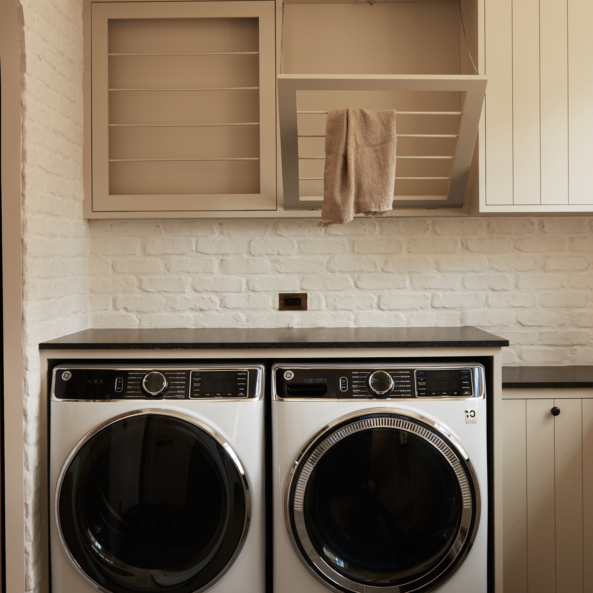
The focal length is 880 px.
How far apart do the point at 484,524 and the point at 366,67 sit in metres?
1.66

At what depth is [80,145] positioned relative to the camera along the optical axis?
10.2ft

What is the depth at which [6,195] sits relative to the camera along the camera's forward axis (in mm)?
2493

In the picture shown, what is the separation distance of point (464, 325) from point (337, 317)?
0.47m

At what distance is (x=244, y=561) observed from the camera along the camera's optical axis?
256 cm

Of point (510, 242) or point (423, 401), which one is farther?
point (510, 242)

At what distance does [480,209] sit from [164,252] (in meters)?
1.15

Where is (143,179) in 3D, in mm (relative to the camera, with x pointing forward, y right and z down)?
(3240, -554, -422)

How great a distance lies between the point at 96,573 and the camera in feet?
8.34

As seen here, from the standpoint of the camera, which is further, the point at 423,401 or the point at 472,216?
the point at 472,216

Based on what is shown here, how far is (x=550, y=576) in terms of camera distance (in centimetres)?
275

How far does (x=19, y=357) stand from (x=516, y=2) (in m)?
1.93

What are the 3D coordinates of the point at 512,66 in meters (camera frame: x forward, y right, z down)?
(2.96, 0.71, -0.76)

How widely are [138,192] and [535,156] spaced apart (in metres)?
1.40

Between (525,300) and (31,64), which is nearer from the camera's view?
(31,64)

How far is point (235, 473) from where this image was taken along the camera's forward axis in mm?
2537

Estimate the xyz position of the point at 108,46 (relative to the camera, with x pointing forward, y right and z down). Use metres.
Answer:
(3.20, -0.66, -0.88)

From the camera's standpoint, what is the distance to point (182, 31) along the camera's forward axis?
10.6 feet

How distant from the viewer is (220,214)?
10.2ft

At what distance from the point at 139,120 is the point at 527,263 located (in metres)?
1.50

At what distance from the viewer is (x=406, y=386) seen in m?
2.59
